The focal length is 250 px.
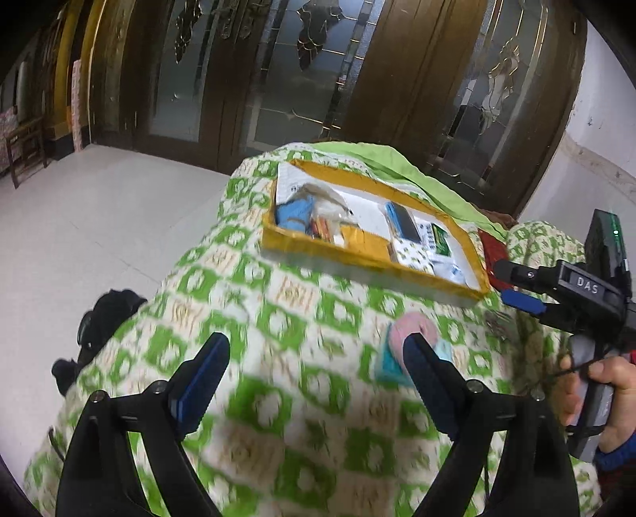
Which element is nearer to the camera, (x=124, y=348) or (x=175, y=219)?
(x=124, y=348)

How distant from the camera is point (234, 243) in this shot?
0.262m

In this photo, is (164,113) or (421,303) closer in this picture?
(421,303)

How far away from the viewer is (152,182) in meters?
1.077

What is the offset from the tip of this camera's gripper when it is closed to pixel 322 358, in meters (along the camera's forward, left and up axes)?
(0.064, -0.004, -0.041)

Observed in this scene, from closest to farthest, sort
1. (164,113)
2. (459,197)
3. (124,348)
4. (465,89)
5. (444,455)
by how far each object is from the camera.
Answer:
(444,455) → (124,348) → (459,197) → (465,89) → (164,113)

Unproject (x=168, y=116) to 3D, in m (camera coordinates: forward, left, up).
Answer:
(1.119, 0.946, 0.960)

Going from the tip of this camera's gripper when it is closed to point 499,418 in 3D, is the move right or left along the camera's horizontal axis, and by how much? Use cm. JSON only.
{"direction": "right", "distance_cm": 5.7}

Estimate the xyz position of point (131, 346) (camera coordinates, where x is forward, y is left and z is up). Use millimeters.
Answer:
(175, 178, -75)

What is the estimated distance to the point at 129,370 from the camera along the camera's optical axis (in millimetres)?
152

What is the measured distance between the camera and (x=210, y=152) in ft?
4.032

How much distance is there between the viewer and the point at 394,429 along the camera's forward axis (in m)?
0.164

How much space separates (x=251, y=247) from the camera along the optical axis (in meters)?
0.253

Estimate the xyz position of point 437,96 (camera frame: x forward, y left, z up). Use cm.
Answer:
(76.3, -51.3, 73.1)

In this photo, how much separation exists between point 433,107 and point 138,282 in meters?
1.344

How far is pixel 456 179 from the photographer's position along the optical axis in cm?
98.4

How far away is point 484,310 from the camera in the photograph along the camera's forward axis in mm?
302

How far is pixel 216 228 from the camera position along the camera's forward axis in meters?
0.295

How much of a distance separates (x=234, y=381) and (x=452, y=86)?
47.27 inches

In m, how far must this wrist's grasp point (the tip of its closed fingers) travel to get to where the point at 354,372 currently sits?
0.088

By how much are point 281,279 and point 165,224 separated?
36.26 inches

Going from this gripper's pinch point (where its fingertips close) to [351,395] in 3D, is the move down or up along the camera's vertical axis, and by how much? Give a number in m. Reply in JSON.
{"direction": "down", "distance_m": 0.068}

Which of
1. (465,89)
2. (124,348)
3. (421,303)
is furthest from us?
(465,89)

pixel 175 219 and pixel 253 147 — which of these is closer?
pixel 175 219

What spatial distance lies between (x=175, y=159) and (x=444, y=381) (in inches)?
68.61

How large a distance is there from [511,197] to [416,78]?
73.8 centimetres

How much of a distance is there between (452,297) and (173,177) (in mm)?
1440
